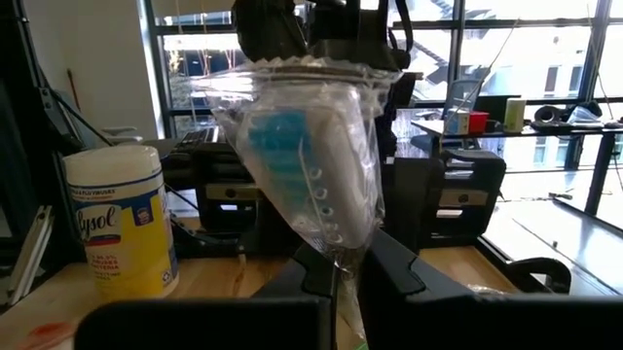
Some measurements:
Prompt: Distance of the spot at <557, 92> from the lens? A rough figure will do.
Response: I'd say 11 feet.

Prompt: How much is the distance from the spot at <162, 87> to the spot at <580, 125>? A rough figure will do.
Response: 12 feet or so.

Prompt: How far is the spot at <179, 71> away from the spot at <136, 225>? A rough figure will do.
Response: 11 feet

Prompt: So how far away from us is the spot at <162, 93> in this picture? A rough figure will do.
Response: The camera is 11 feet from the spot at <162, 93>.

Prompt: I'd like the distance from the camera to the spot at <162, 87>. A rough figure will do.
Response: That's 11 feet.

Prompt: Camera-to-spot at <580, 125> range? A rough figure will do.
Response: 7 feet.

